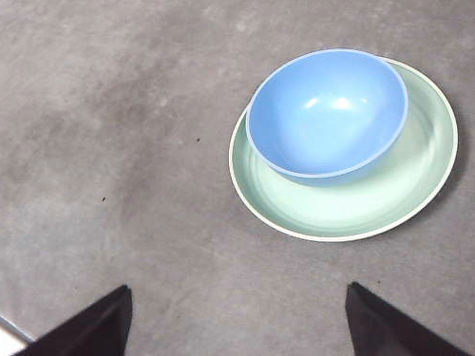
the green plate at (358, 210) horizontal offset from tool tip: 0.104 metres right
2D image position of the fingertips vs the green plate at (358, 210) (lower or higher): Lower
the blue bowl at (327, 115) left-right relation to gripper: Right
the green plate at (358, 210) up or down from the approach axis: Down
